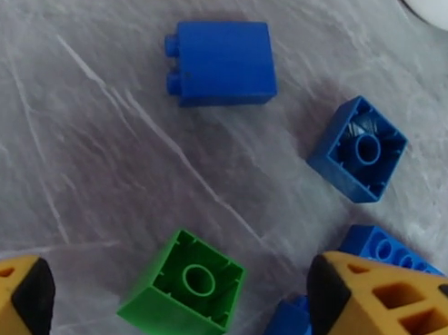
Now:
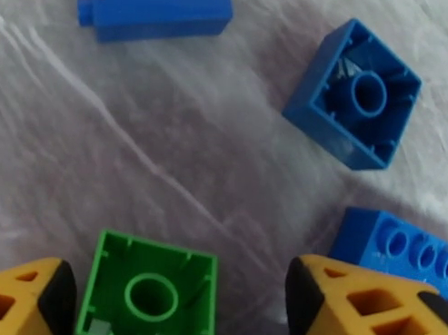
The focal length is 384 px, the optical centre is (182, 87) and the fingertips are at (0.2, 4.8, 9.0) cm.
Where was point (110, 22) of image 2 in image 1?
[193, 94]
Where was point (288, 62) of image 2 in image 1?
[312, 124]
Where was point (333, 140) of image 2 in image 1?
[341, 181]
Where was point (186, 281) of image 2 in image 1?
[223, 278]
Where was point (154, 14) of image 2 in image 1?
[224, 91]
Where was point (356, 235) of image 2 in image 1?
[355, 244]
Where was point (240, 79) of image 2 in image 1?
[278, 136]
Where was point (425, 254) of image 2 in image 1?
[405, 262]
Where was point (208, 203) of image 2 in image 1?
[252, 223]
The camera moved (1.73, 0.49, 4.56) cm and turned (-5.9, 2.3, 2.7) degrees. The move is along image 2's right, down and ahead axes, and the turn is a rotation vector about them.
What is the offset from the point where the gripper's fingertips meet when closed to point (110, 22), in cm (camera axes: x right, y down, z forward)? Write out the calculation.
Match in image 1: (193, 94)
Lens distortion: small
With the camera's turn undone = (193, 94) rotated by (5.9, -2.3, -2.7) degrees = (177, 54)
Shift in x = 177 - 110 = 67 px
Pixels from centre = 177 - 182 = -5 px
Depth = (focal length * move right - pixels from centre * move ahead) / shift = (384 * 1.73 - (-5) * 4.56) / 67 = (664.32 - (-22.8)) / 67 = 687.12 / 67 = 10.3 cm
Right of the camera = (x - centre x) * depth / focal length = (110 - 182) * 10.3 / 384 = -1.9 cm
Down from the camera = (y - centre y) * depth / focal length = (22 - 87) * 10.3 / 384 = -1.7 cm
Offset = (right, down, depth) - fingertips = (-1.9, -1.7, 10.3) - (0.2, 4.8, 9.0) = (-2.1, -6.5, 1.3) cm
If I closed now, would that point be between the fingertips? no
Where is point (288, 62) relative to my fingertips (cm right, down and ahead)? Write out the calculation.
Match in image 1: (312, 124)
Lens distortion: too large to triangulate
Depth by eye: about 11.9 cm
Right of the camera = (x - centre x) * depth / focal length = (288 - 182) * 11.9 / 384 = 3.3 cm
Down from the camera = (y - centre y) * depth / focal length = (62 - 87) * 11.9 / 384 = -0.8 cm
Offset = (right, down, depth) - fingertips = (3.3, -0.8, 11.9) - (0.2, 4.8, 9.0) = (3.1, -5.6, 2.9) cm
If I closed now, would that point be between the fingertips? no
